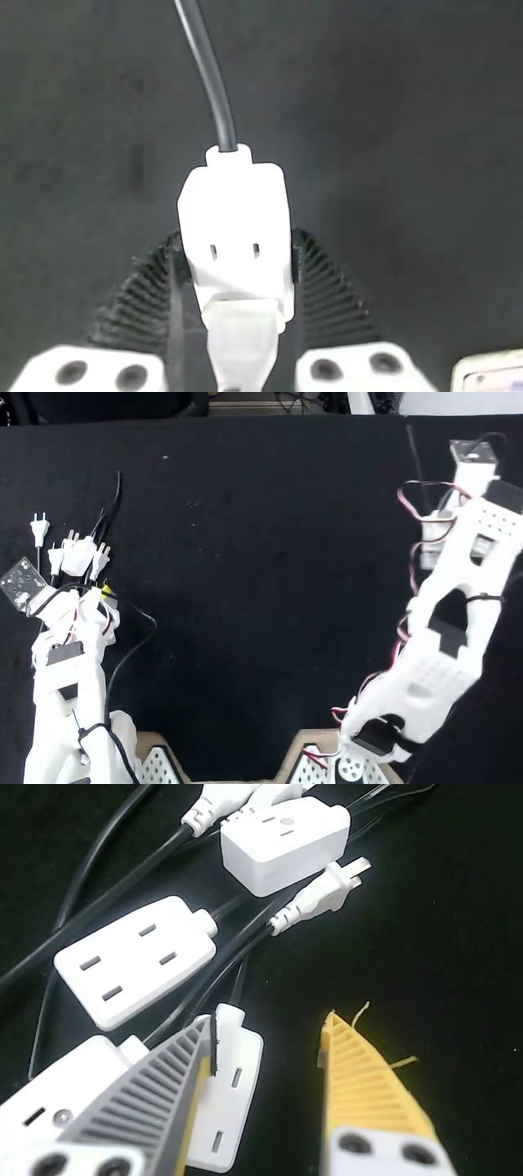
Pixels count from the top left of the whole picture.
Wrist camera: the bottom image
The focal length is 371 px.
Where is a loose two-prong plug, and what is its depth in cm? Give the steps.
Pixel: (324, 897)
Endpoints: (290, 927), (363, 858)
Size in pixels = √((363 - 290)² + (927 - 858)²) = 100 px
Physical size ≈ 4.3 cm
Distance = focal length × physical size / size in pixels = 371 × 4.3 / 100 = 16.0 cm
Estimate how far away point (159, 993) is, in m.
0.129
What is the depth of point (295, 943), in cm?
17.1
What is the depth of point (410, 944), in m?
0.191
